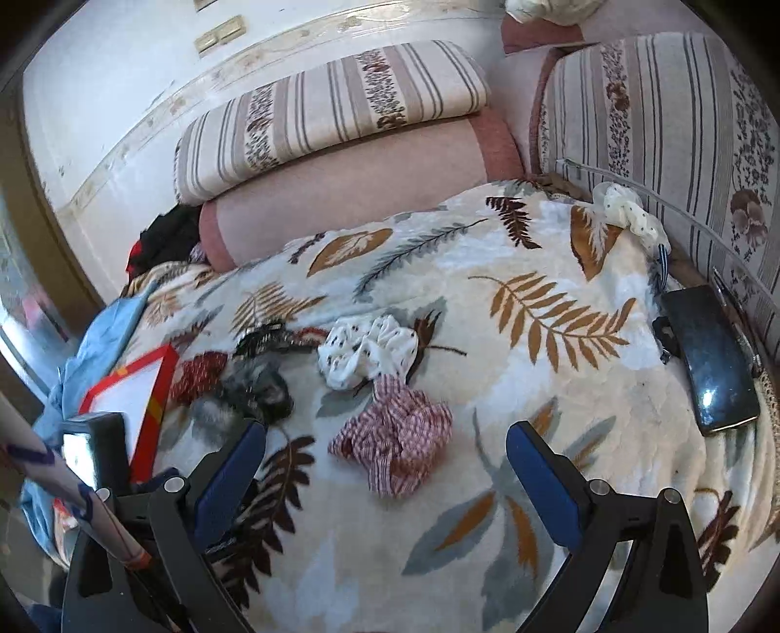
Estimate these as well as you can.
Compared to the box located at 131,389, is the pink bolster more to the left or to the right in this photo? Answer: Right
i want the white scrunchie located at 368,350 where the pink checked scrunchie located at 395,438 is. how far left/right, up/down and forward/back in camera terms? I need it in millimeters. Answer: 21 millimeters to the right / 53 millimeters down / 72 millimeters back
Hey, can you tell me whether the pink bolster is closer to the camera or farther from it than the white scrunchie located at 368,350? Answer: Farther
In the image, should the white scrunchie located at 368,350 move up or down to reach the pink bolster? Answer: Up
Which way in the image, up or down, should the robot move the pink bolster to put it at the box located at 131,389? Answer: Down
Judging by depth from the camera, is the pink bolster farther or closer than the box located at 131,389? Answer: Farther
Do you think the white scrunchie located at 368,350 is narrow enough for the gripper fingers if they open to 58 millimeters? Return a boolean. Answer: False
